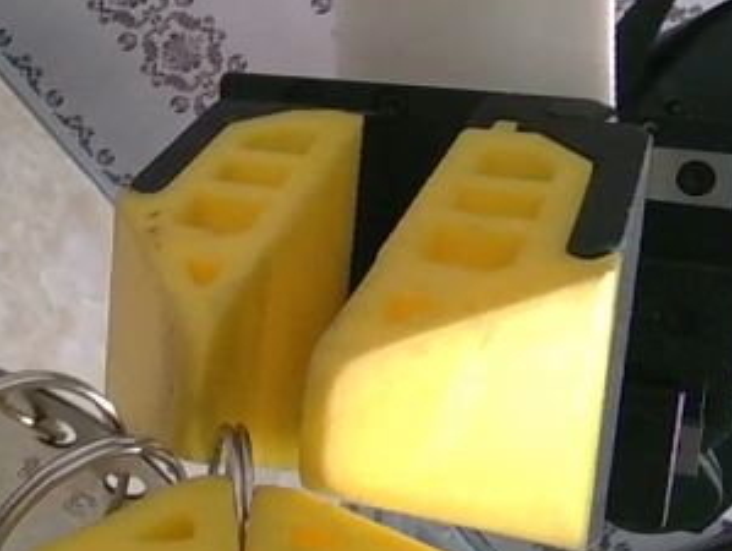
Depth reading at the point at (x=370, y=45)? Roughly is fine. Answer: 182 mm.
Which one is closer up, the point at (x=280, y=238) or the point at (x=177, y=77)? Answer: The point at (x=280, y=238).
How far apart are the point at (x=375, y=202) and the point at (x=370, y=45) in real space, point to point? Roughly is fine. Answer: 35 mm.
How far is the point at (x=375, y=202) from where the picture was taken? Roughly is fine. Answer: 165 mm.
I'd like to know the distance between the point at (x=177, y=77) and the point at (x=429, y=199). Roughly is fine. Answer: 597 mm.
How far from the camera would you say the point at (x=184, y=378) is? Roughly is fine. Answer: 101 mm.
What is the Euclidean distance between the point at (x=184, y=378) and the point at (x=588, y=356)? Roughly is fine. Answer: 44 mm.
